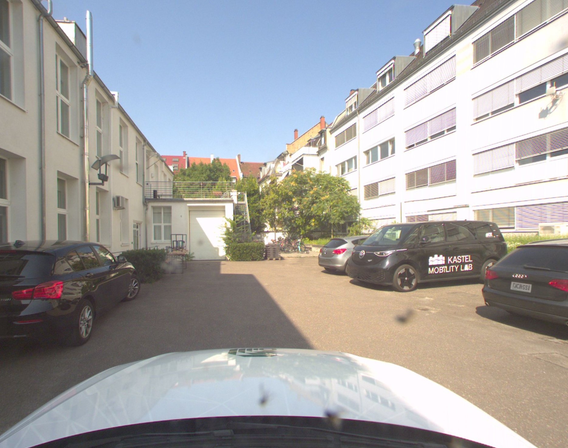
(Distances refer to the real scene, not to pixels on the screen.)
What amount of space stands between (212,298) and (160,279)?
362 cm

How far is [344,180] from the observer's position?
1079 inches

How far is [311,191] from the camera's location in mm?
26009

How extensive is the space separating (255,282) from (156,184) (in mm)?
17447

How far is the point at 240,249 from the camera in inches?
686

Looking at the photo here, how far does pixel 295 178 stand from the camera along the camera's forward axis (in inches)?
1046

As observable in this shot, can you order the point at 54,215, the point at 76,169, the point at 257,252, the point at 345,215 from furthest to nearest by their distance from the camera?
the point at 345,215, the point at 257,252, the point at 76,169, the point at 54,215

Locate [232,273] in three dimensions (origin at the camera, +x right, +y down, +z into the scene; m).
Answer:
(-2.06, 1.94, 11.26)

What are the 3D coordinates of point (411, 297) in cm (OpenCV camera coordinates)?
(303, 177, 751)

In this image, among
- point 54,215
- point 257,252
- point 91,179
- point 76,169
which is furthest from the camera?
point 257,252

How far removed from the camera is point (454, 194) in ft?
62.3

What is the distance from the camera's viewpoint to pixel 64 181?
9.43 meters

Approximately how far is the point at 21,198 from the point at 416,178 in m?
22.0

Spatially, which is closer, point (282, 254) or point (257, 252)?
point (257, 252)

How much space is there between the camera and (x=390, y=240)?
8752 millimetres

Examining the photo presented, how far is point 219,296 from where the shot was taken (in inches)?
273

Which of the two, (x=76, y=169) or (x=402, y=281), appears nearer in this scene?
(x=402, y=281)

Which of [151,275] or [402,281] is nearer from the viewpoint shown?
[402,281]

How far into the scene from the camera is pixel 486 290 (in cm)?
545

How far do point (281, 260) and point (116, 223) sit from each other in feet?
30.1

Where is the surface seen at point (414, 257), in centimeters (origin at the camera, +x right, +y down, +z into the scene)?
(343, 90, 835)

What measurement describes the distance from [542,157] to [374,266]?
42.3ft

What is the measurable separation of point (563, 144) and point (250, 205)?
2224cm
